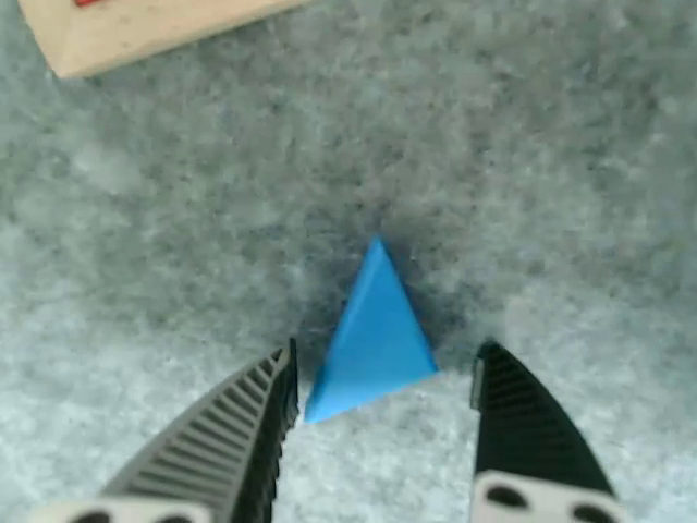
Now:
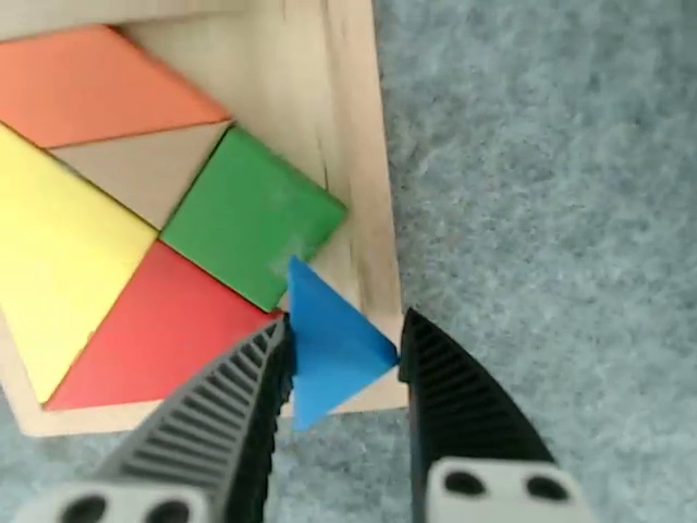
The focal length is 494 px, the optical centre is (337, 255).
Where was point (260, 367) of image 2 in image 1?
on the gripper
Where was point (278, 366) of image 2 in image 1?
on the gripper
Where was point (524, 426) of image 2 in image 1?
on the gripper
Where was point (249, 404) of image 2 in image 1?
on the gripper
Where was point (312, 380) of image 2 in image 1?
moved
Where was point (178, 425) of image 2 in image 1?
on the gripper
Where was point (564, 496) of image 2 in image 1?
on the gripper
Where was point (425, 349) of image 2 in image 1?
on the gripper
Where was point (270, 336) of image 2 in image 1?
on the gripper
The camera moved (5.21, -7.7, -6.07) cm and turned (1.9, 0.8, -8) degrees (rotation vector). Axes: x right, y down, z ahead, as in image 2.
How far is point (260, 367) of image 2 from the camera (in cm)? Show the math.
Match in image 1: it moves with the camera, so can't triangulate
Estimated depth ≈ 10.4 cm
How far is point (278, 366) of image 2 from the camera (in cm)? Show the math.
Match in image 1: it moves with the camera, so can't triangulate
Estimated depth ≈ 10.8 cm
